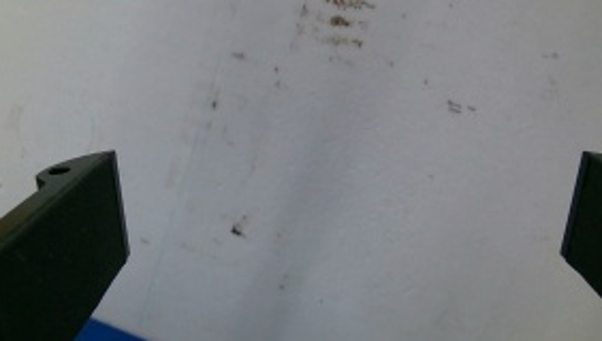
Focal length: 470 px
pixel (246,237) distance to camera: 10.8 inches
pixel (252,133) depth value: 10.5 inches
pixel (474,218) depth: 10.3 inches
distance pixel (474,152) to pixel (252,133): 5.0 inches
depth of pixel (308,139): 10.4 inches
